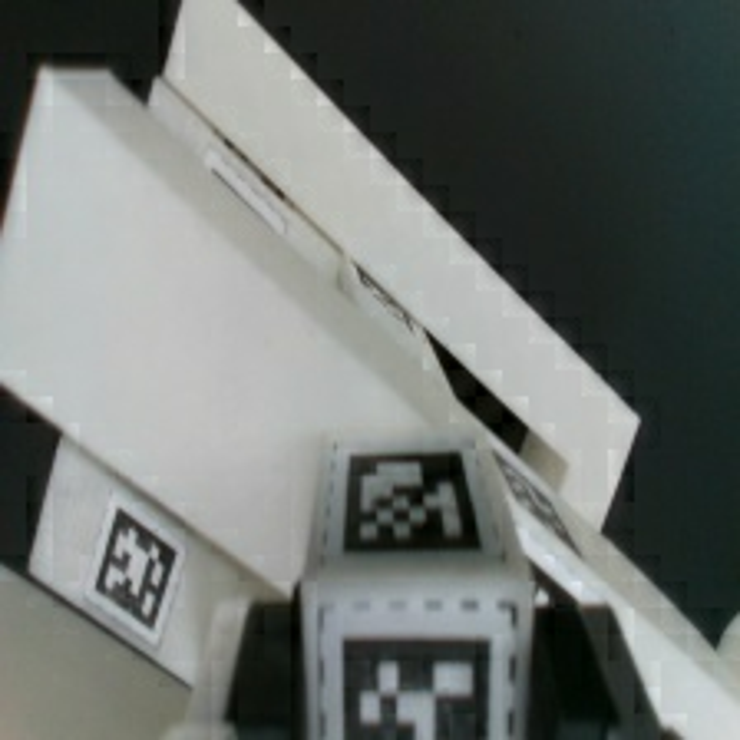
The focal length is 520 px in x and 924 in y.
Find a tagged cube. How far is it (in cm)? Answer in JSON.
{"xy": [417, 589], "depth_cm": 6.8}
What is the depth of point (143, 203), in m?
0.090
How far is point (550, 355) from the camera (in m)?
0.184
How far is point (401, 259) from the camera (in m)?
0.169
